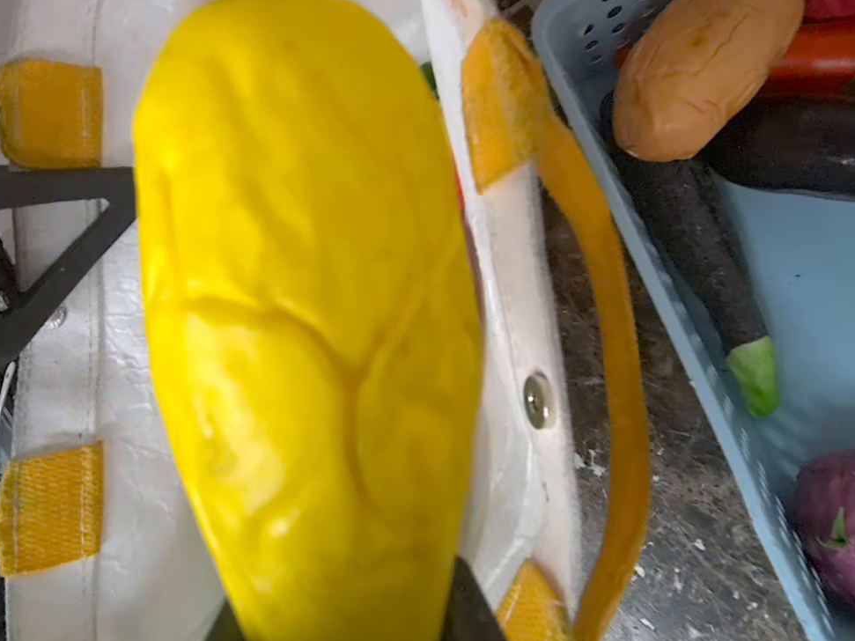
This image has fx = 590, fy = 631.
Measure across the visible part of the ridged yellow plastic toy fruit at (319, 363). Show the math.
True size ≈ 3.7 cm
Opposite edges: (153, 376), (480, 351)
Size in pixels = √((480 - 153)² + (376 - 351)²) = 328 px
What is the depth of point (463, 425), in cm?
6.8
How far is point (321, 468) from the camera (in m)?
0.060
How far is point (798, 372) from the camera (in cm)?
28.4
